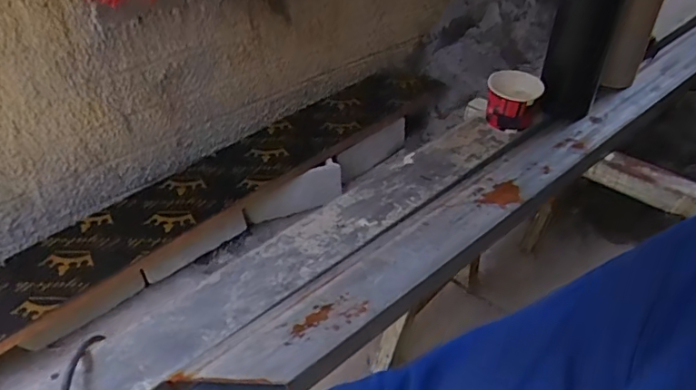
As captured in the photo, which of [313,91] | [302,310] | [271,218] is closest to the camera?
[302,310]

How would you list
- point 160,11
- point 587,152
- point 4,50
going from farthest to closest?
point 160,11, point 4,50, point 587,152

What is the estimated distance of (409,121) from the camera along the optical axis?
88.84 inches

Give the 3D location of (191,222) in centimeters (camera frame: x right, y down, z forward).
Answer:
(-50.8, 9.0, 171.7)

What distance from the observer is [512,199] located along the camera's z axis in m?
0.82

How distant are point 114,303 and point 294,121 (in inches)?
36.57

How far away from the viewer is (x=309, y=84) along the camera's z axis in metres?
2.29

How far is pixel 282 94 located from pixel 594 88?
1.45m

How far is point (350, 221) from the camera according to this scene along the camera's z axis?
0.79 meters

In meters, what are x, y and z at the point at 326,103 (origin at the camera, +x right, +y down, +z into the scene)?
(-0.090, -0.383, 2.223)

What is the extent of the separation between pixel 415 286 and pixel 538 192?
0.905ft

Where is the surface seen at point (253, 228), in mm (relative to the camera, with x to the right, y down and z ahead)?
(-351, 123, 1961)

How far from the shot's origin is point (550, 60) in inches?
36.88

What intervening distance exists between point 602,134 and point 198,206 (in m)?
1.27

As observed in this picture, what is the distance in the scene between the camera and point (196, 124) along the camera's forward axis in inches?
79.27

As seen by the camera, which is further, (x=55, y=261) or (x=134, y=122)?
(x=134, y=122)

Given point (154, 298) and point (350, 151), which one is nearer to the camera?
point (154, 298)

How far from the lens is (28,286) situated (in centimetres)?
150.6

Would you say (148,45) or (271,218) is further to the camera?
(271,218)

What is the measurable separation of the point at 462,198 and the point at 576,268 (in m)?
1.41

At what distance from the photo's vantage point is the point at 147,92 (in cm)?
182.2

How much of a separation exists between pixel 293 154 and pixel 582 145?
3.902 ft

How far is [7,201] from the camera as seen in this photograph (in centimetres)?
169.9
